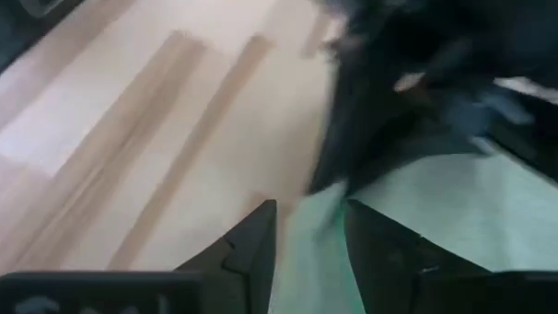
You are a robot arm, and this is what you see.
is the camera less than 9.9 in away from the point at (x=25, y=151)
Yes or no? Yes.
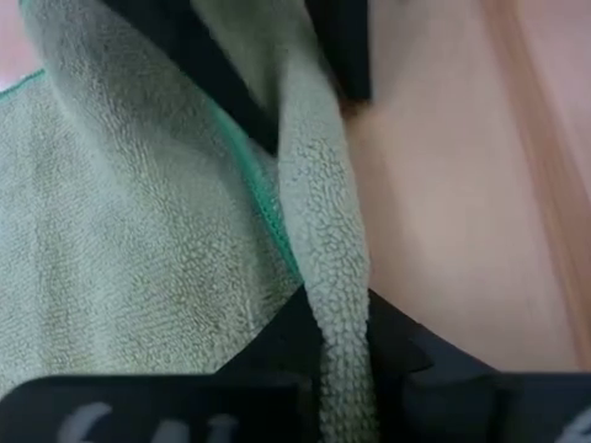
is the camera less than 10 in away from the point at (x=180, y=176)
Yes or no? Yes.
